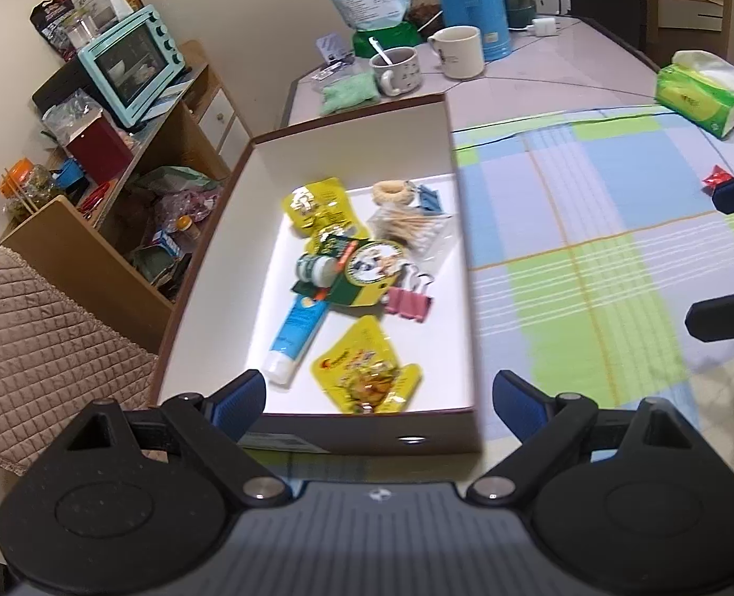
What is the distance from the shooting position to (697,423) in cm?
23.2

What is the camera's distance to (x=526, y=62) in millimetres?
610

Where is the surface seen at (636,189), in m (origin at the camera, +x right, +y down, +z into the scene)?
(0.324, -0.128, 0.379)

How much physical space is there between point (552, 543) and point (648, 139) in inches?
22.75

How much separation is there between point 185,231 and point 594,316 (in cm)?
109.4

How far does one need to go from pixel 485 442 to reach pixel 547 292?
0.512ft

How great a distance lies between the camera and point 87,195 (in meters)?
0.77

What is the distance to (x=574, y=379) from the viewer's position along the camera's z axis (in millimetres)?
298

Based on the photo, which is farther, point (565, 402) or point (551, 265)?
point (551, 265)

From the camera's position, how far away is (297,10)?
107.3 centimetres

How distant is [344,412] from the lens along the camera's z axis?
340 mm

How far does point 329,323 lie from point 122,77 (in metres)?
1.10

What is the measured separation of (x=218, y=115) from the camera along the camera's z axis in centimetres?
122.9

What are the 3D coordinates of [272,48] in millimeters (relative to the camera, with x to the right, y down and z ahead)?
(-350, -900, 1187)

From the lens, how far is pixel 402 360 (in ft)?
1.19

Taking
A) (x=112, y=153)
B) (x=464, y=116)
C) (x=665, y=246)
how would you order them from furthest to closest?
(x=112, y=153)
(x=464, y=116)
(x=665, y=246)

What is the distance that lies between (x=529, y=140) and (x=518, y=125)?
4.4 cm

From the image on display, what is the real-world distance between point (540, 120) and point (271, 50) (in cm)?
112.5

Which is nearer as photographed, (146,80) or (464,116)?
(464,116)

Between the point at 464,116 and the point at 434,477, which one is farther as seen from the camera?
the point at 464,116

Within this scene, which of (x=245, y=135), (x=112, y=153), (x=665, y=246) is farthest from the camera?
(x=245, y=135)

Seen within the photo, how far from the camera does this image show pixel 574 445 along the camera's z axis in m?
0.07

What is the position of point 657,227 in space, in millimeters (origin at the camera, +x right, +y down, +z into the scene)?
(322, -75, 344)
